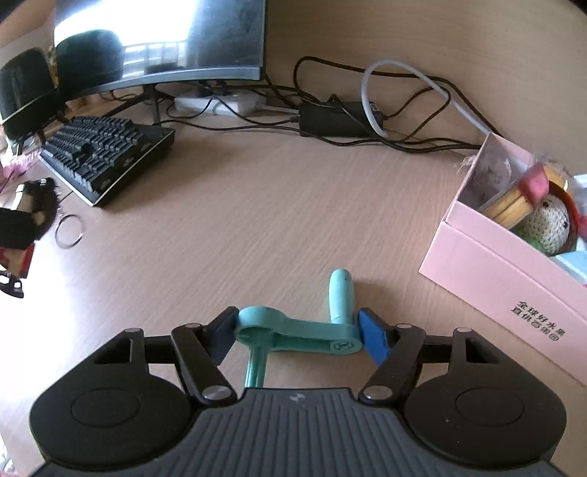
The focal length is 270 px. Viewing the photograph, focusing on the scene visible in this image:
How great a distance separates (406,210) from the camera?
0.783 ft

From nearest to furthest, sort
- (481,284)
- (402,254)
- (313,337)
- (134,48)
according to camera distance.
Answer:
(313,337) → (481,284) → (402,254) → (134,48)

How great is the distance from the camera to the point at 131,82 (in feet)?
1.16

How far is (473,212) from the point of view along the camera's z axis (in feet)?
0.42

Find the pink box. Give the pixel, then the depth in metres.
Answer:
(488, 268), 0.136 metres

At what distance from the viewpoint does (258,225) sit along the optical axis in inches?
8.94

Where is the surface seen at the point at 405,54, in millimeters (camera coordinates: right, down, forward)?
(147, -256, 274)

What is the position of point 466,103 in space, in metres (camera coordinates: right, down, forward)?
(0.222, -0.186, 0.264)

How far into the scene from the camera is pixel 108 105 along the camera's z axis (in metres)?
0.51

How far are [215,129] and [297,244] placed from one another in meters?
0.26

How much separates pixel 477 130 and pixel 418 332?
34.0 centimetres

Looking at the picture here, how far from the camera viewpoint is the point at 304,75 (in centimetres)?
36.6

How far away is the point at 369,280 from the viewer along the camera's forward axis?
187 millimetres

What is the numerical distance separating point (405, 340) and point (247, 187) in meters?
0.22

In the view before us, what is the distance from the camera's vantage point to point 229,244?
0.21 meters

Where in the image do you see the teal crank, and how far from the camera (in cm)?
[299, 332], 11.9 cm

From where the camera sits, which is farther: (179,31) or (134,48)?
(134,48)

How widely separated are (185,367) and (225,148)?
31.2 centimetres

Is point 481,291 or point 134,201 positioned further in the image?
point 134,201
